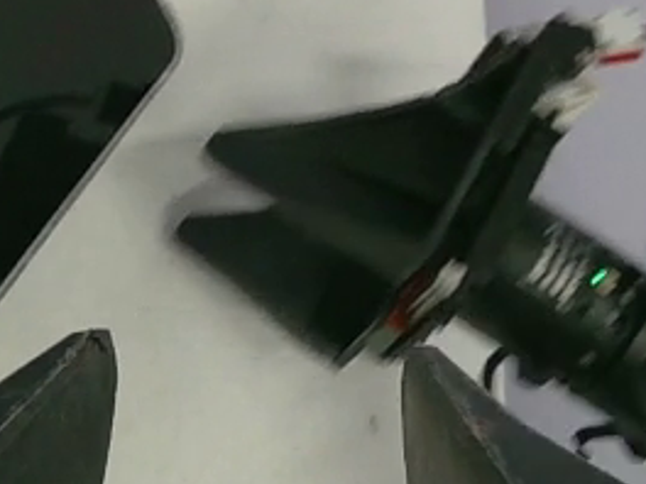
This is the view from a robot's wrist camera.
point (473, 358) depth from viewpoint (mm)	620
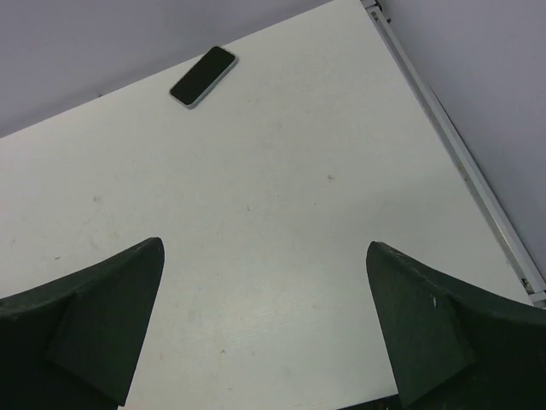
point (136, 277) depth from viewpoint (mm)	119
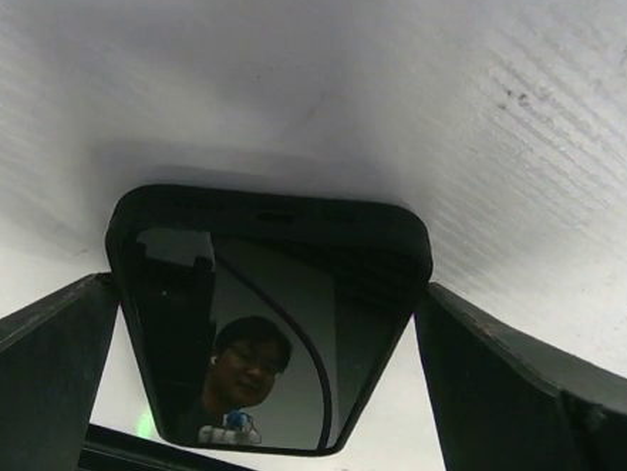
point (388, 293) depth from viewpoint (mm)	141
